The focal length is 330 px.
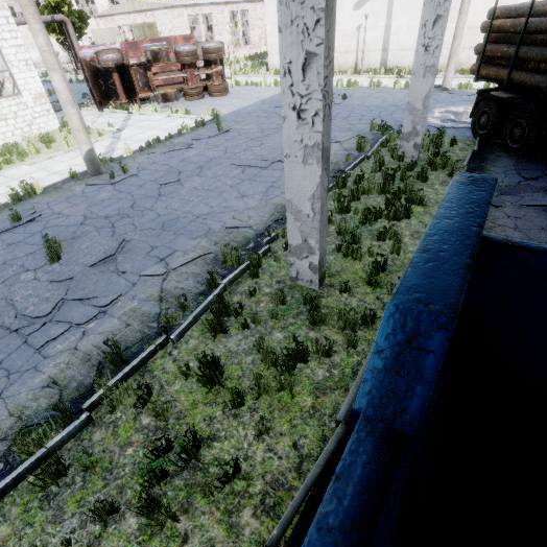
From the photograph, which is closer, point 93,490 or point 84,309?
point 93,490

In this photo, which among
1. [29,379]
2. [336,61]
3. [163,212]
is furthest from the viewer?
[336,61]

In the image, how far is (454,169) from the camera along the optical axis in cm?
1012

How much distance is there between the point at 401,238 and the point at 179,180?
24.2ft

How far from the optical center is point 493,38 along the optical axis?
10.7m

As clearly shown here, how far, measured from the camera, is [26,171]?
12.8 metres

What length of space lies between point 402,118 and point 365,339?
13098 mm

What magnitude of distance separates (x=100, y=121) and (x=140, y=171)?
9.95 m

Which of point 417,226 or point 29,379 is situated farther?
point 417,226

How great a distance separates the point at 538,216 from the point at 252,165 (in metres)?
8.05

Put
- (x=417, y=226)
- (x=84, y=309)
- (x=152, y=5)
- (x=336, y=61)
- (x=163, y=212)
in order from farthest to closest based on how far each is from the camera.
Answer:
(x=152, y=5), (x=336, y=61), (x=163, y=212), (x=417, y=226), (x=84, y=309)

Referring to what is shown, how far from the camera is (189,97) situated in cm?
2184

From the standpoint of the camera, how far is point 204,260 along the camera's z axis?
23.6ft

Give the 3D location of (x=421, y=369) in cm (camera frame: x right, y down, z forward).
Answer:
(42, 28, 95)

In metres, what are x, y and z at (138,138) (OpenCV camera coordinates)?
(-6.21, -6.15, 15.64)

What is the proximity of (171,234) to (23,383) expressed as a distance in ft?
14.5

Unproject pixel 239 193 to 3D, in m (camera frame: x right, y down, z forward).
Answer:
(-0.99, -2.29, 9.86)

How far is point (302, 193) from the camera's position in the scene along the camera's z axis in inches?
205

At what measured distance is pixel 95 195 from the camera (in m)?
10.5

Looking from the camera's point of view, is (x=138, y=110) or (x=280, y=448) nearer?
(x=280, y=448)

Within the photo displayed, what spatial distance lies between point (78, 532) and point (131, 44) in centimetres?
2857

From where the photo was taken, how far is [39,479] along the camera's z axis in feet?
11.6

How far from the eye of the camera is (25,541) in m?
3.23
